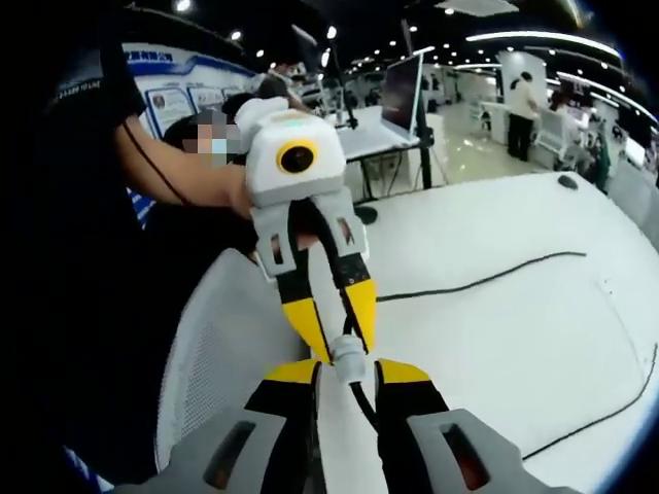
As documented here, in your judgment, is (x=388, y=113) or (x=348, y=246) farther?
(x=388, y=113)

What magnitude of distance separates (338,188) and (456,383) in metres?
0.266

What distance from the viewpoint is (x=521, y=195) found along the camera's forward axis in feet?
1.491

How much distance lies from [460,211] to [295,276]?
0.467 metres

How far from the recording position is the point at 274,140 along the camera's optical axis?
0.116 meters

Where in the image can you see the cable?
(362, 396)

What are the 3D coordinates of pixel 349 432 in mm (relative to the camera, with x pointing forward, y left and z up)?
(203, -13, -217)

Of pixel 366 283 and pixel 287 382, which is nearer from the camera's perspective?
pixel 287 382

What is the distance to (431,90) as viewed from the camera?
12.511ft

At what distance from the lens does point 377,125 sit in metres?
0.715

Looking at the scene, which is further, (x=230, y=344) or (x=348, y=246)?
(x=230, y=344)

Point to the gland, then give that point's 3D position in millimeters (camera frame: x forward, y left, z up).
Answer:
(350, 360), at (121, -7, -63)

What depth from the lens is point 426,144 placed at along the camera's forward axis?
55.7cm

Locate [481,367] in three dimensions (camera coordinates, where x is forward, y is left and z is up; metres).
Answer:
(0.214, -0.187, -0.148)

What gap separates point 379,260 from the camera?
0.411 meters

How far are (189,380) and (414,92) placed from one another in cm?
66.5

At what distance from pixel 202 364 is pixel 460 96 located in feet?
19.513

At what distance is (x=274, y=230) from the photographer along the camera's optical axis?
0.160m

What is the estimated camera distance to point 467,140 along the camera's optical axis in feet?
9.887
